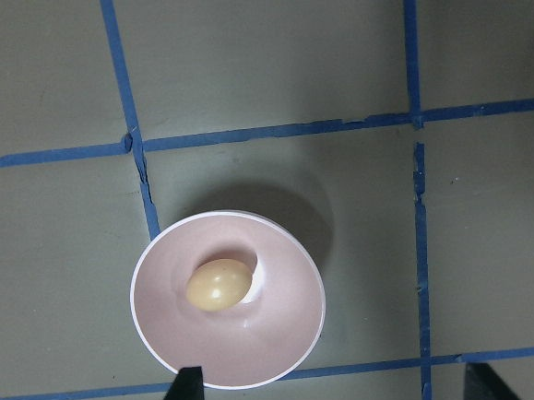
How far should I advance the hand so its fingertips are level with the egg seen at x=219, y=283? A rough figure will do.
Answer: Roughly 0.19m ahead of the tips.
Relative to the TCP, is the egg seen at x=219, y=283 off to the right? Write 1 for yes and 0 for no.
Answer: 0
